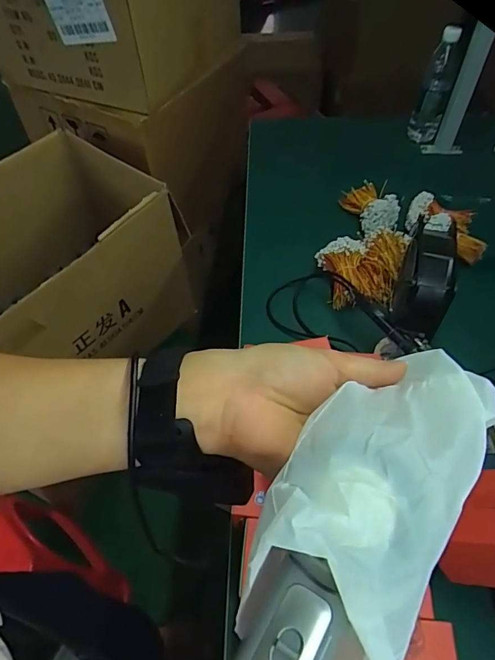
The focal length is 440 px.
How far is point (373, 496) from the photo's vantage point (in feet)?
0.525

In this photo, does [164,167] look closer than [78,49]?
No

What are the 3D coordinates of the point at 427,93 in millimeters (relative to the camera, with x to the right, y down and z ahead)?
(382, -502, 936)

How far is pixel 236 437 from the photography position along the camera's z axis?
0.224 m

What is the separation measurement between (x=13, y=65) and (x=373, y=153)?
935 mm

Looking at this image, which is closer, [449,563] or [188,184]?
[449,563]

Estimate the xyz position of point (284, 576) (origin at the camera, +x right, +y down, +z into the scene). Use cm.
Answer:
(1.4, 9.4, 16.9)

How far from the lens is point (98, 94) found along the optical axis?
1.021 m

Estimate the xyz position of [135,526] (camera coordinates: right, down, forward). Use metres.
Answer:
(-0.313, 0.551, 1.245)

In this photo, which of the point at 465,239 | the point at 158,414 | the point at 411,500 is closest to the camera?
the point at 411,500

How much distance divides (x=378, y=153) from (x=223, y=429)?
1.186 meters

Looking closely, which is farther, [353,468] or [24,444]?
[24,444]

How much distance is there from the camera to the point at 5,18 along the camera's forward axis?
3.125 feet

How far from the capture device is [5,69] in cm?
107.3

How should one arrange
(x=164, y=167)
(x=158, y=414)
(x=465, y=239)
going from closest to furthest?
(x=158, y=414) < (x=465, y=239) < (x=164, y=167)

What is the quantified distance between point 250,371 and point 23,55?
3.709ft

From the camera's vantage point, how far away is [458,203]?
2.799 feet

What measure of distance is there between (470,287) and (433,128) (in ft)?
1.438

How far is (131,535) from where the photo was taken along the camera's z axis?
1.244m

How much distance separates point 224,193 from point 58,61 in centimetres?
106.1

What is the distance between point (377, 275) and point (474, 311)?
161 mm

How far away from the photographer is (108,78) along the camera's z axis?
0.979 metres

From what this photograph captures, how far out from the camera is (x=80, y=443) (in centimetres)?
23.1
